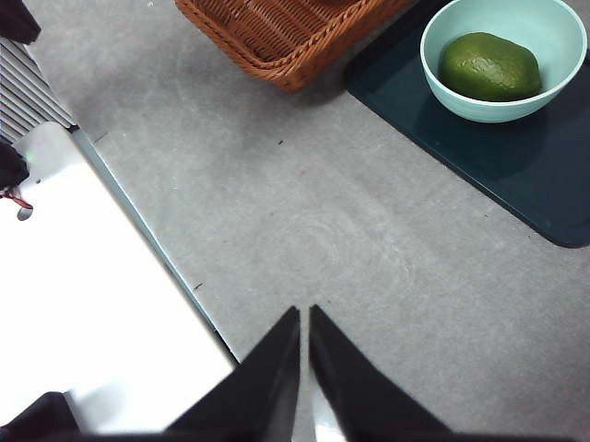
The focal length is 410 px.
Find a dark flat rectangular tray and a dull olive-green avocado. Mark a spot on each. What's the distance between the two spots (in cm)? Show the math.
Dark flat rectangular tray: at (516, 165), depth ≈ 34.0 cm
Dull olive-green avocado: at (489, 67), depth ≈ 32.3 cm
Gap in the image plane ≈ 7.9 cm
Depth gap = 34.0 − 32.3 = 1.7 cm
Distance = √(gap in the image plane² + depth gap²) = √(7.9² + 1.7²) = 8.1 cm
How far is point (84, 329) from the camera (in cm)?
37.4
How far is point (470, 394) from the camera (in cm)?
28.8
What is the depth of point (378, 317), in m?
0.32
